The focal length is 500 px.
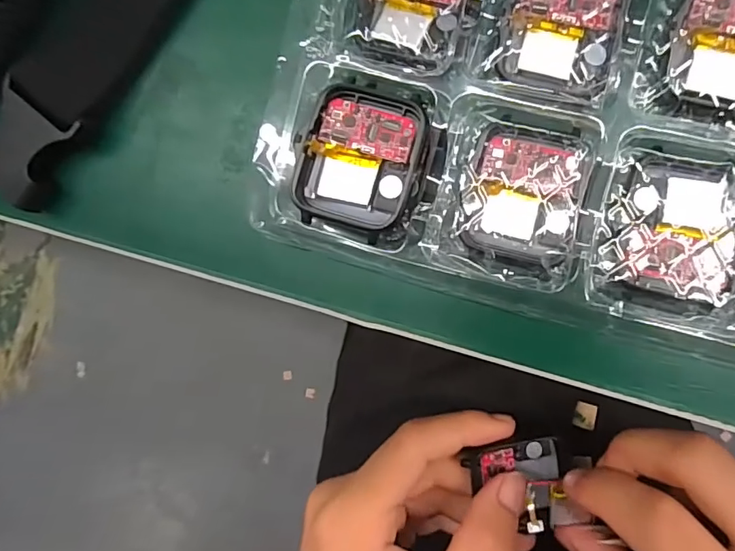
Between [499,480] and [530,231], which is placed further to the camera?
[499,480]

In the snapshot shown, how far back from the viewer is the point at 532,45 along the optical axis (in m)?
0.15

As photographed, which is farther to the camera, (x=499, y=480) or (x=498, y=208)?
(x=499, y=480)

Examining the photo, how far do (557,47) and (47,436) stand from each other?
1.19 meters

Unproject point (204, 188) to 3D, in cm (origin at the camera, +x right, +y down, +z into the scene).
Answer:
(-5.9, -3.4, 19.6)

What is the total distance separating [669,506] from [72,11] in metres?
0.28

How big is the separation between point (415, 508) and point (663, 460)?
4.33 inches

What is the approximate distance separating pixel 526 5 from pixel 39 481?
4.052 ft

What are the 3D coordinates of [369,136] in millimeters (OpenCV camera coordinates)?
(2, -45, 157)

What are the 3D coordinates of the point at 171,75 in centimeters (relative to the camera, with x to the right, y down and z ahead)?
(-7.3, -7.8, 19.8)

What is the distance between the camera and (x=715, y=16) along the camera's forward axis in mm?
131

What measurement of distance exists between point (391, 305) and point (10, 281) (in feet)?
3.57

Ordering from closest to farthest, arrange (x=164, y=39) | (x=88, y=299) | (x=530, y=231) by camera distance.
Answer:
(x=530, y=231) < (x=164, y=39) < (x=88, y=299)

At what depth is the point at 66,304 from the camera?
1035 millimetres

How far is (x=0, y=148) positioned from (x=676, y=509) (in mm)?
271

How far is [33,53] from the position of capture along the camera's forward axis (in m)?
0.20

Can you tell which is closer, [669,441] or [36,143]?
[669,441]

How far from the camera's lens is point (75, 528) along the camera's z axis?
45.77 inches

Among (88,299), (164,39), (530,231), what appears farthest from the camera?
(88,299)

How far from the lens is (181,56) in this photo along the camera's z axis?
0.645ft

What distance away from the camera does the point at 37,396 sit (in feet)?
3.41

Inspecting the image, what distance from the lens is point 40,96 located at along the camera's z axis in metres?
0.20

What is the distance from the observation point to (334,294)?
18.3cm
